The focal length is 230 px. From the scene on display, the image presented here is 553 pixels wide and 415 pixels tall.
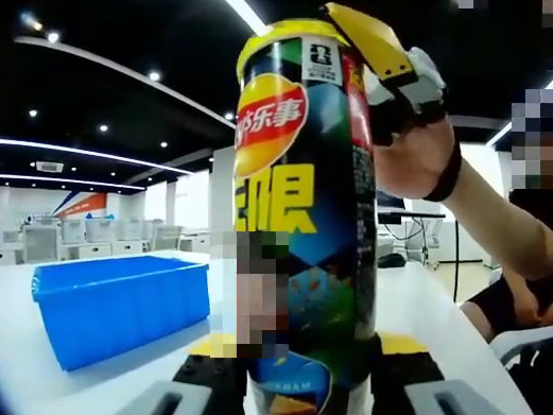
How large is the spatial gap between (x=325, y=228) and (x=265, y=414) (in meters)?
0.08

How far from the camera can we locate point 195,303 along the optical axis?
24.8 centimetres

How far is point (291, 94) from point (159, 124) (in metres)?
4.51

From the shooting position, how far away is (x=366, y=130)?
7.7 centimetres

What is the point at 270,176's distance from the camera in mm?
70

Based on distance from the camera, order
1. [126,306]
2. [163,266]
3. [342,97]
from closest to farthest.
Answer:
[342,97] → [126,306] → [163,266]

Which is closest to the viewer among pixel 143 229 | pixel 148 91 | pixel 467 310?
pixel 467 310

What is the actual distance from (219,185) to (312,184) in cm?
491.3

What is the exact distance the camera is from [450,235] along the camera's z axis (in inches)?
126.91

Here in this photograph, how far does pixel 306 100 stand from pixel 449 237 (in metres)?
4.51

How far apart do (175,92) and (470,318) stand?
3.59 metres

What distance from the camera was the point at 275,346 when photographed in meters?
0.06

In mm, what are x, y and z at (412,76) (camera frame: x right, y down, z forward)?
(72, -77, 93)

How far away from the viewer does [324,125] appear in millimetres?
69

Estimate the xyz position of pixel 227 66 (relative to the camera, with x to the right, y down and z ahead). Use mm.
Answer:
(-707, -1862, 2489)

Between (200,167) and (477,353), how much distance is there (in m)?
5.82

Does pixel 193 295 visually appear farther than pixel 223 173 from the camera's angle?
No

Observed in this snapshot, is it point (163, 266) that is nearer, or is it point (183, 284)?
point (183, 284)

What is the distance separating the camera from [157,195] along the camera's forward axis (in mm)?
5649

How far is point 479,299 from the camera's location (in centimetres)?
45.9

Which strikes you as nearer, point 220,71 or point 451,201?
point 451,201

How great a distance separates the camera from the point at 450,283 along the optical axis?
6.987ft

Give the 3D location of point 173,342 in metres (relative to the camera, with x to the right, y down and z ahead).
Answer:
(-0.117, 0.138, 0.190)
